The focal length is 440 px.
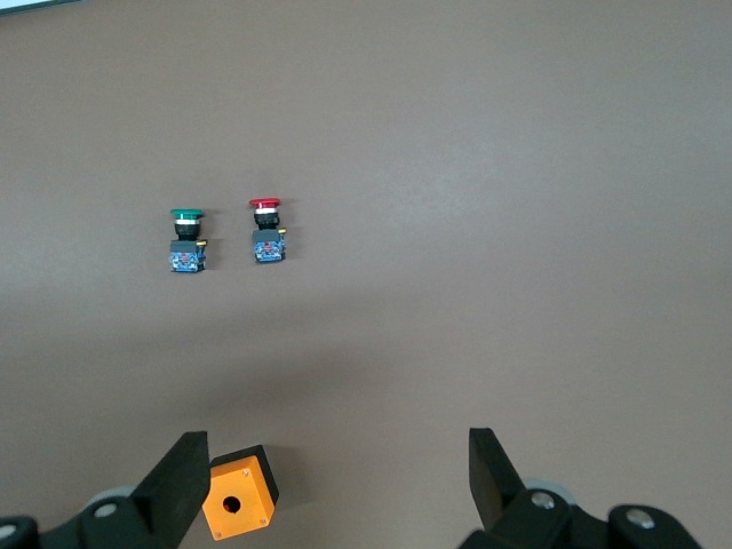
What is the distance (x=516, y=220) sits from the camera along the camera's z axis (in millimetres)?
564

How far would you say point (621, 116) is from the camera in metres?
0.550

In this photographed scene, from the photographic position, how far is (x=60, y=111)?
1.830 feet

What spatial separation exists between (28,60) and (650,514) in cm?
74.4

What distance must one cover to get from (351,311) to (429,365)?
0.124 metres

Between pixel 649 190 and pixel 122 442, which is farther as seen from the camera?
pixel 122 442

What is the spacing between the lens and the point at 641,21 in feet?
1.770

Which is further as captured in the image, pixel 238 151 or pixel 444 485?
pixel 444 485

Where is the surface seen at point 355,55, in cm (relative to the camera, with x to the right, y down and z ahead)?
(-1.7, -27.5, 54.8)

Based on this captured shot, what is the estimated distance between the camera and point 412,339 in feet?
1.900

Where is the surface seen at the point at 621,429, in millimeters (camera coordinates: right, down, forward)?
(338, 205, 586)

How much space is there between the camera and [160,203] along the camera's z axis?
567 millimetres

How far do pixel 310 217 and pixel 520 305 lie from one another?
0.966ft

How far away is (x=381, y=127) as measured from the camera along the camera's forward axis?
555mm

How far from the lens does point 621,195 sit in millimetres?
559

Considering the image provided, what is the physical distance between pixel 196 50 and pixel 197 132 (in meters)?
0.100

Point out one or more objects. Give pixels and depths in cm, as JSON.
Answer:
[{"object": "orange box", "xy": [238, 492], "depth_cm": 53.3}]
